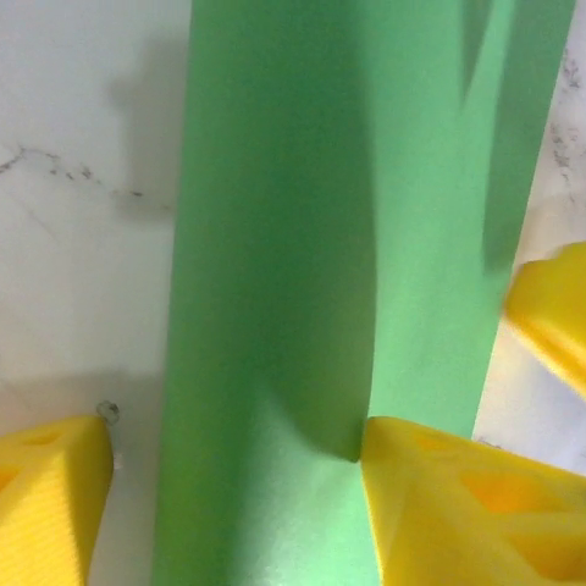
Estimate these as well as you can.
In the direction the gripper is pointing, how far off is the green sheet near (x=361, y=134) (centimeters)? 2.8 cm
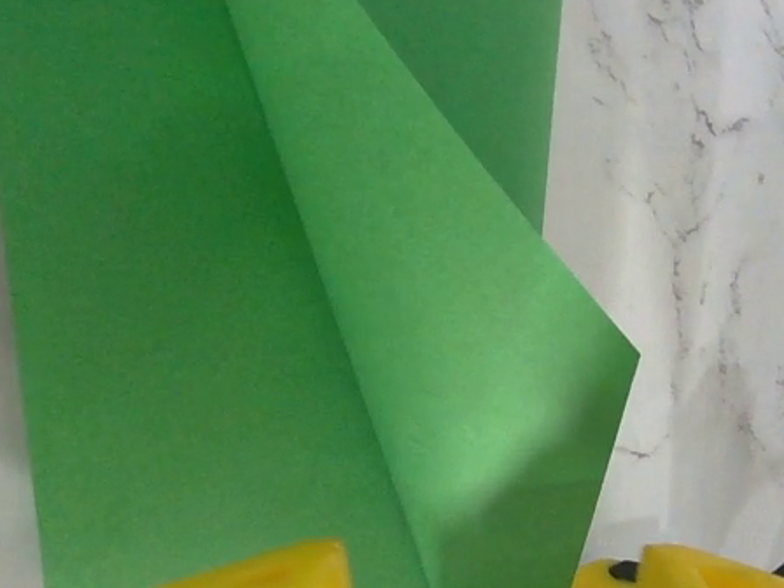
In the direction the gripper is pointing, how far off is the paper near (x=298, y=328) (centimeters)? 3.2 cm
